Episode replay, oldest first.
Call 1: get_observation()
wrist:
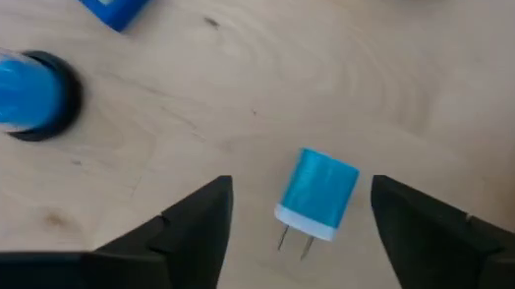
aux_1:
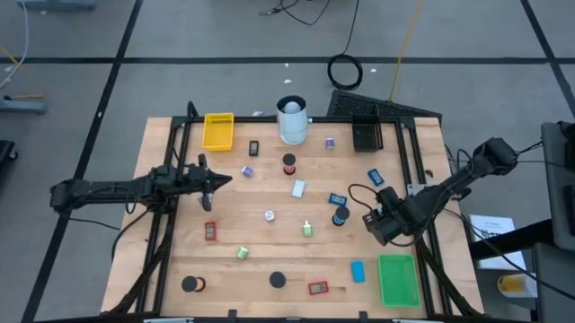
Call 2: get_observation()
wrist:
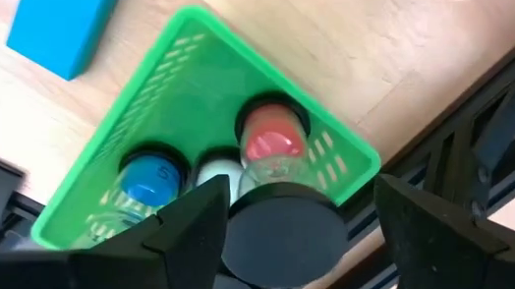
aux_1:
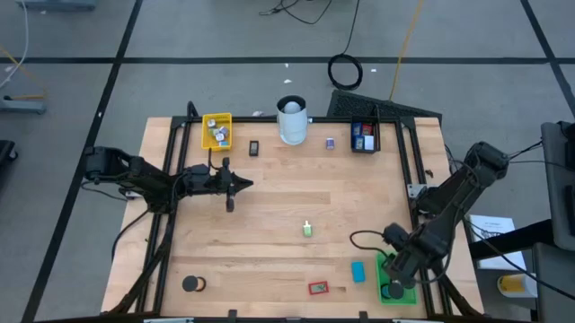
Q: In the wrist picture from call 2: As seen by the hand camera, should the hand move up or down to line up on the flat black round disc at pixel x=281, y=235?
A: In image space, the end effector points at the flat black round disc at pixel x=281, y=235 after moving down.
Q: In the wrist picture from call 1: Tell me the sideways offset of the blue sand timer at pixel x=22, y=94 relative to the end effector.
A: Lining my fingers up with the blue sand timer at pixel x=22, y=94 takes a sideways move of 124 millimeters left.
